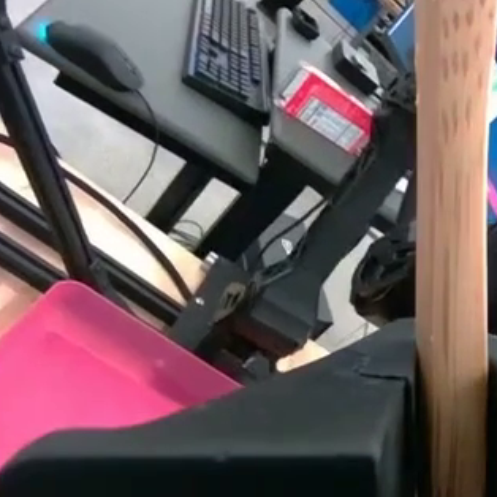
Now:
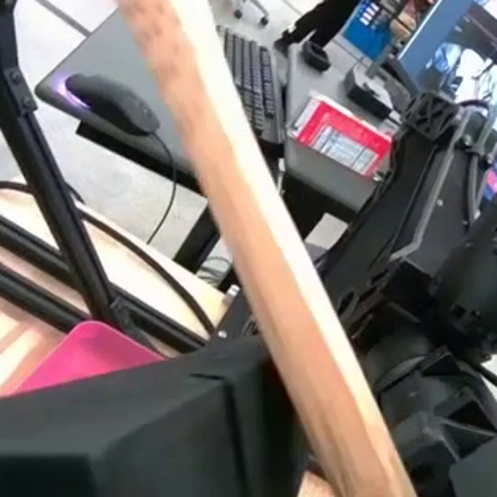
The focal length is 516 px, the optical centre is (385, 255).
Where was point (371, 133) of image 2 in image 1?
[358, 109]
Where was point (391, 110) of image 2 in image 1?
[377, 85]
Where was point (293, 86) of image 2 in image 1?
[281, 53]
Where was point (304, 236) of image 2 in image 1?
[284, 208]
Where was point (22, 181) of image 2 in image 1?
[2, 131]
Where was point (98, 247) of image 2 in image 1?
[78, 206]
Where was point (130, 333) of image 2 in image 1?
[108, 295]
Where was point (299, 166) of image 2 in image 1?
[284, 137]
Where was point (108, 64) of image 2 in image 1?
[91, 13]
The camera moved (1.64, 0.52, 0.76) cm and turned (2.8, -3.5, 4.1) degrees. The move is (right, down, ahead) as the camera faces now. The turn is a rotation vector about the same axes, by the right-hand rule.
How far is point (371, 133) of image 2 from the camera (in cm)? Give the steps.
Match in image 1: (358, 109)
Lens distortion: small
Without the rotation = (358, 109) rotated by (-2.8, 3.5, -4.1) degrees = (380, 137)
Shift in x = 380 - 371 = 9 px, too small to triangulate
Depth by eye ~ 88.4 cm
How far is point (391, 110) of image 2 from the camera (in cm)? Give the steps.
Match in image 1: (377, 85)
Lens distortion: small
Without the rotation = (377, 85) rotated by (-2.8, 3.5, -4.1) degrees = (397, 112)
Shift in x = 397 - 391 = 6 px, too small to triangulate
Depth by eye ~ 120.8 cm
